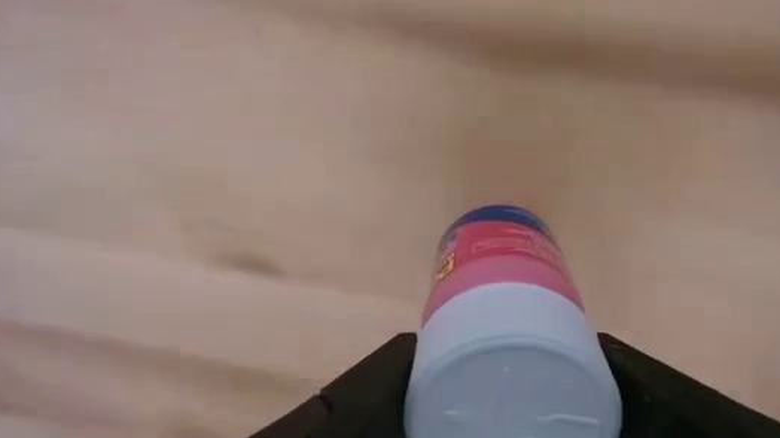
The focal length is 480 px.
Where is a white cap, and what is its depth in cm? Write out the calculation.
Position in the image: (511, 388)
Edge pixels: (408, 393), (617, 393)
Span in the image = 617 - 408 = 209 px
Real span ≈ 3.5 cm
Depth = focal length * real span / span in the image = 480 * 3.5 / 209 = 8.0 cm
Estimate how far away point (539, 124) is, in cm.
14.9
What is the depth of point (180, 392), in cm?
20.5
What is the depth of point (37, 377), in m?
0.209
